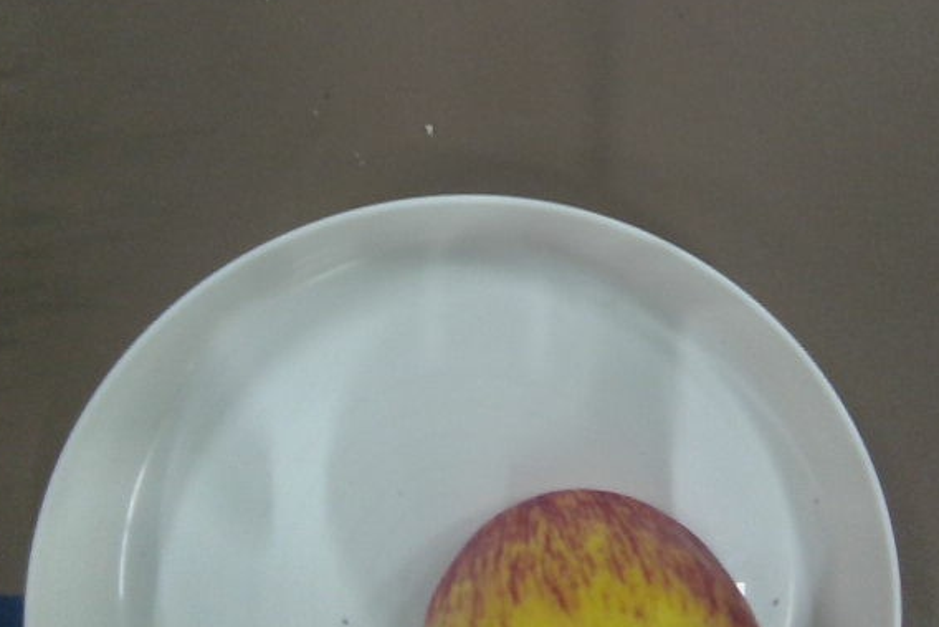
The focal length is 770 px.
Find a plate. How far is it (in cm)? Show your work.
Location: (410, 366)
Endpoints: (81, 417), (848, 417)
Size in pixels = 848 - 81 = 767 px
Real size ≈ 15.9 cm
Distance = focal length × real size / size in pixels = 770 × 15.9 / 767 = 16.0 cm
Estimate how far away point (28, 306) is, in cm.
17.9
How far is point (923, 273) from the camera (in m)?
0.18
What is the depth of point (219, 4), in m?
0.18
